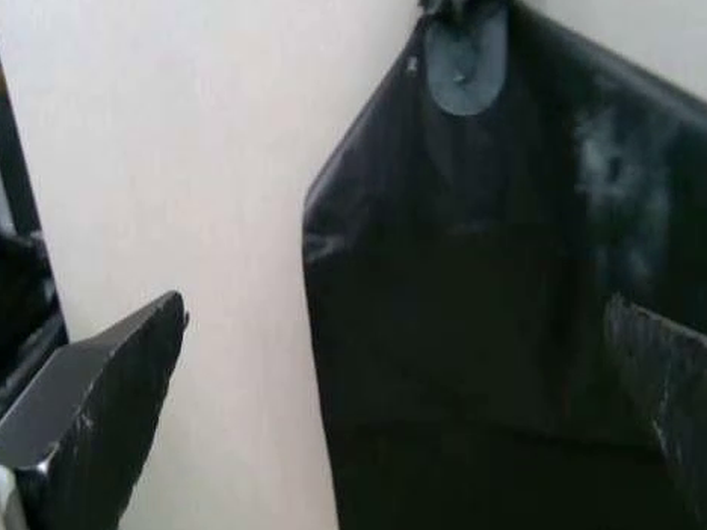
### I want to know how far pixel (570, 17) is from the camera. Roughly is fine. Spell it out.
Thirty-four centimetres

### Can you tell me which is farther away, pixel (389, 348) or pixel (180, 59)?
Pixel (180, 59)

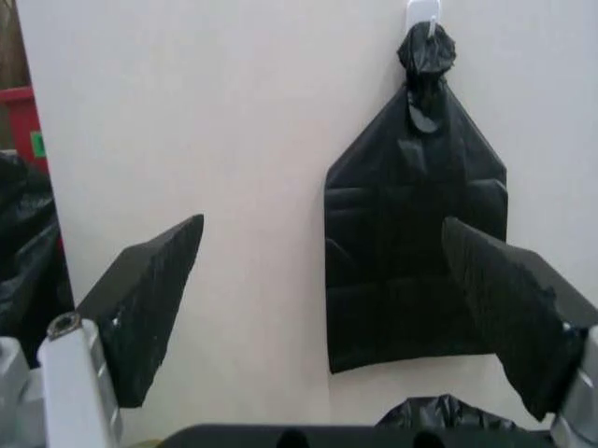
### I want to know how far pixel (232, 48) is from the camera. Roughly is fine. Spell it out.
Forty-three centimetres

